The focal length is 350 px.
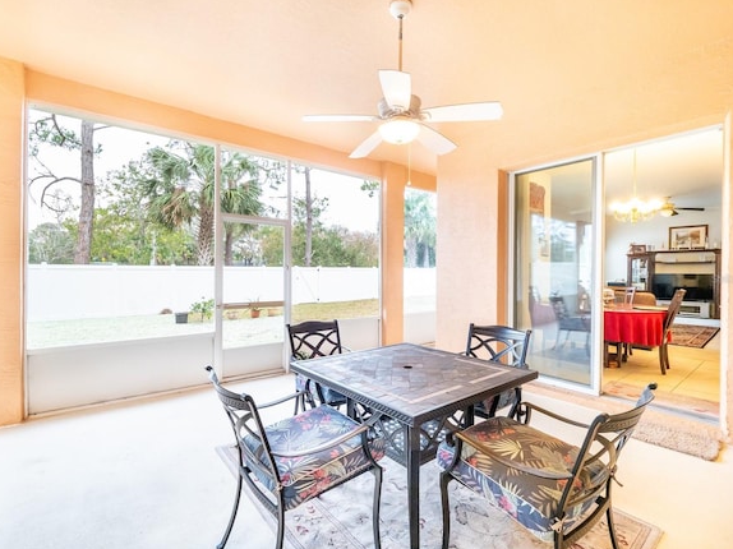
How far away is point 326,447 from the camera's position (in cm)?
137

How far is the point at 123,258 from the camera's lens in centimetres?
326

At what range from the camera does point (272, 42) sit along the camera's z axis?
249cm

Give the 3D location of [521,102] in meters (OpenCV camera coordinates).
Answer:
(1.46, -1.63, 3.41)

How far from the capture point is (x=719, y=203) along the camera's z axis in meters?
8.24

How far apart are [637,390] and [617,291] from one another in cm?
334

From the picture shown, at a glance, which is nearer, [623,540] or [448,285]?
[623,540]

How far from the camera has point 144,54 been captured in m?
2.61

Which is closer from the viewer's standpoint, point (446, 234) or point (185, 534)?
point (185, 534)

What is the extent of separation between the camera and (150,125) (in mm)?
3337

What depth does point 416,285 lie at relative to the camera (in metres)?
5.80

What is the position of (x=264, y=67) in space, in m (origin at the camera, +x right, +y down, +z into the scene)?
(-0.82, -1.67, 2.80)

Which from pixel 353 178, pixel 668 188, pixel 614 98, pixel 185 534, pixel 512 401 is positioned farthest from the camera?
pixel 668 188

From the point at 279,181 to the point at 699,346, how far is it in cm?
677

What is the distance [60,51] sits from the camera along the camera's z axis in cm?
255

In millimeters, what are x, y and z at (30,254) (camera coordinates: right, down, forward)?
(-2848, -166, 2831)

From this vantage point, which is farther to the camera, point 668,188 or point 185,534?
point 668,188

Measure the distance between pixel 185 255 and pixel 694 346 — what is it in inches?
291

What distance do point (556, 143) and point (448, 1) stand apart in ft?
6.22

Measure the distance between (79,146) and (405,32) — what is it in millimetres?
2996

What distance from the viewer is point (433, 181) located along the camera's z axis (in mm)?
5979

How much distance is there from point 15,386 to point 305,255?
9.68 feet

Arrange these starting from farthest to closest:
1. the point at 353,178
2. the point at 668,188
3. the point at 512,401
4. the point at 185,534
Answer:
the point at 668,188 → the point at 353,178 → the point at 512,401 → the point at 185,534
